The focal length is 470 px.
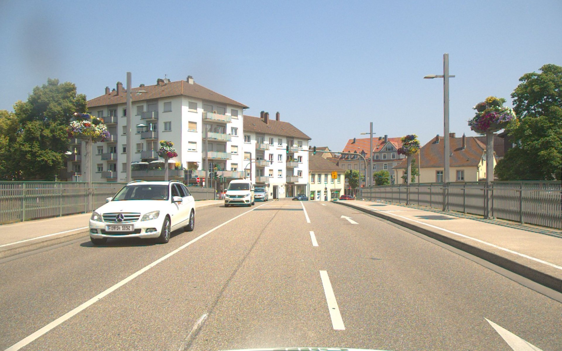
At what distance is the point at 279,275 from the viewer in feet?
23.8

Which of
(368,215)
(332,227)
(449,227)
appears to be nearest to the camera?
(449,227)

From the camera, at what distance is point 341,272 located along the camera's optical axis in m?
7.53

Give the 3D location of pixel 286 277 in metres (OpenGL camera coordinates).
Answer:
(0.01, -1.52, -7.23)

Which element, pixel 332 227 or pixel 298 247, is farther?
pixel 332 227

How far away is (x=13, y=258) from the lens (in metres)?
9.40

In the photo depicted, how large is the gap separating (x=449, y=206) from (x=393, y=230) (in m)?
8.29

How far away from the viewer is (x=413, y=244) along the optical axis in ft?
36.6

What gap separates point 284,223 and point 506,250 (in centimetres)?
826

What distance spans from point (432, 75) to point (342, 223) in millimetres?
9282

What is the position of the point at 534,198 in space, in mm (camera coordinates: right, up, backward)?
(7348, -735, -13942)

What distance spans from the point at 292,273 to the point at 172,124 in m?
65.7

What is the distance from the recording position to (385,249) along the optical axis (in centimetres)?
1027

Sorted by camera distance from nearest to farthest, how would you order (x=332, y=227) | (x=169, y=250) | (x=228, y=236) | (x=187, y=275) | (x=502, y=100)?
1. (x=187, y=275)
2. (x=169, y=250)
3. (x=228, y=236)
4. (x=332, y=227)
5. (x=502, y=100)

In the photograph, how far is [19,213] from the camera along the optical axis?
50.6 ft

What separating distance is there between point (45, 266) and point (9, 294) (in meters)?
2.23

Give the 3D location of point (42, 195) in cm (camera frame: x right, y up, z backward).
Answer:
(-864, -77, -1676)

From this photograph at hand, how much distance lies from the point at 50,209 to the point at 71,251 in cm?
818

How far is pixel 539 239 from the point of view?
10.7 meters

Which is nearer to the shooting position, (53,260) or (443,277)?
(443,277)

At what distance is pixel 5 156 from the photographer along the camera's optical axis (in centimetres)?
7388

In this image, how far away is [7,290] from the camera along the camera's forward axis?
656 cm

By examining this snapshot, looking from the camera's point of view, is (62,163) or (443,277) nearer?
(443,277)
